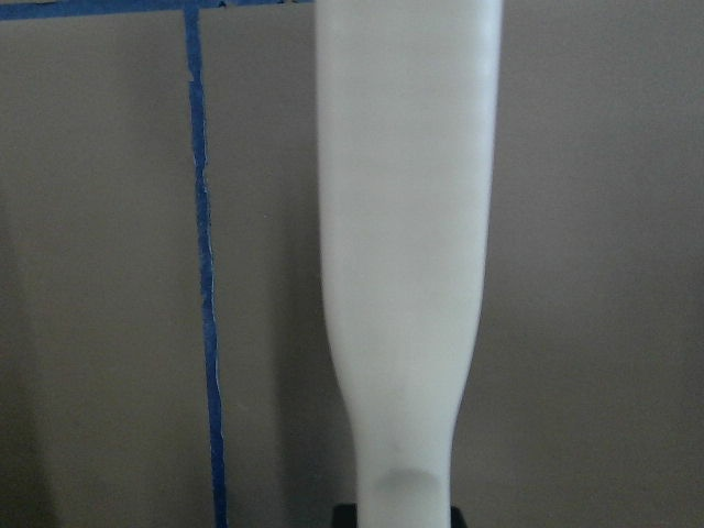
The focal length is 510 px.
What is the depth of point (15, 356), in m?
0.364
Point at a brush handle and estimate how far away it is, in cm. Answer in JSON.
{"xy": [409, 66], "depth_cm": 11.1}
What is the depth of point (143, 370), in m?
0.358
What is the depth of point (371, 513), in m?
0.129
